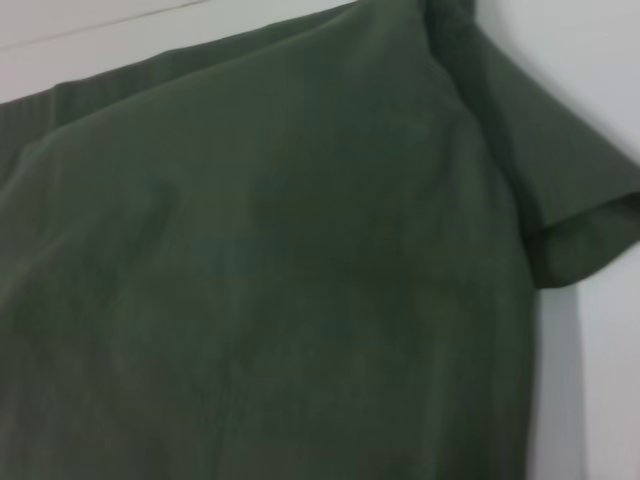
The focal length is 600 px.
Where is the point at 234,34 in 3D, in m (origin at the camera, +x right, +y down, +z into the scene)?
(-0.050, -0.114, 0.335)

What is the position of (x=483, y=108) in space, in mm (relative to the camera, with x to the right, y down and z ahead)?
(66, -56, 254)

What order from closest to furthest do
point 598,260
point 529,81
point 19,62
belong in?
point 598,260 < point 529,81 < point 19,62

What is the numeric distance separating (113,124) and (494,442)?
0.874 ft

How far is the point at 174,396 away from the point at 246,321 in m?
0.048

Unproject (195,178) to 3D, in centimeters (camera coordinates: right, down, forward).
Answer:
(-6.7, -3.3, 31.1)

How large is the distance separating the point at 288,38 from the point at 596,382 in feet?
0.715

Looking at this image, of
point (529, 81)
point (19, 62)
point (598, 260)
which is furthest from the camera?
point (19, 62)

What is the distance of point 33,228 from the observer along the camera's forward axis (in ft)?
1.163

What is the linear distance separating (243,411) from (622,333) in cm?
15.2

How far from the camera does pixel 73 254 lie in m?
0.334

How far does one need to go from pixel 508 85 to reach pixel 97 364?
0.232 metres

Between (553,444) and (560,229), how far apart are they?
0.249ft

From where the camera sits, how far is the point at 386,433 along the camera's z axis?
0.226 metres

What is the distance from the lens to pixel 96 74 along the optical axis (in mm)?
373

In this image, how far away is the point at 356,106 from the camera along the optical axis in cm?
28.1

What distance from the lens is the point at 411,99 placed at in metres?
0.272

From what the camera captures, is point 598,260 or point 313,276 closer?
point 598,260

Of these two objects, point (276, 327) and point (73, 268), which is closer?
point (276, 327)

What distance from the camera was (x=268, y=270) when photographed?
10.89 inches

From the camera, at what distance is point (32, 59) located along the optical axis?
0.406 m

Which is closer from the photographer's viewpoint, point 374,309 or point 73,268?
point 374,309

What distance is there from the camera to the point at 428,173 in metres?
0.257
